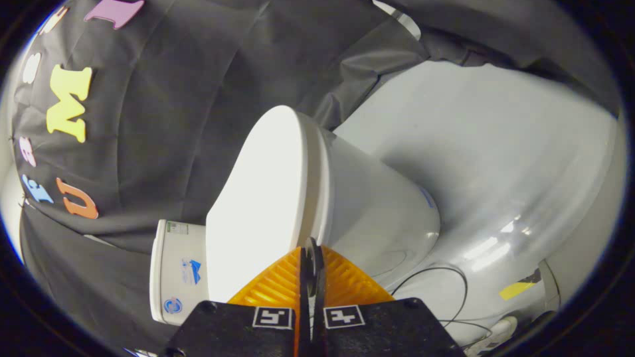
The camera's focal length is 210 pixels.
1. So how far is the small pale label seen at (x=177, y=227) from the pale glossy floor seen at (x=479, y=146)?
81.3 centimetres
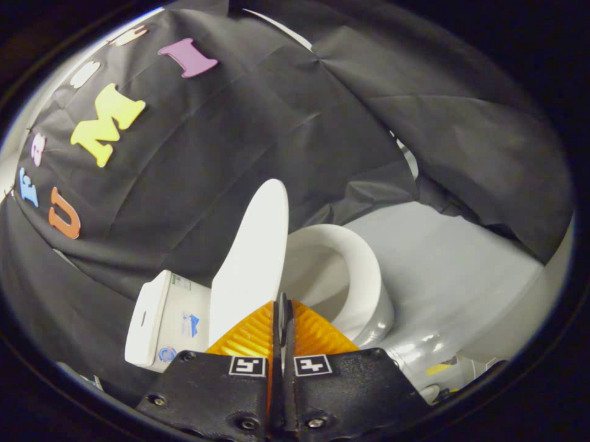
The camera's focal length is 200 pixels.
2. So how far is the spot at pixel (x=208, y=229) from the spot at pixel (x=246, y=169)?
41.4 centimetres
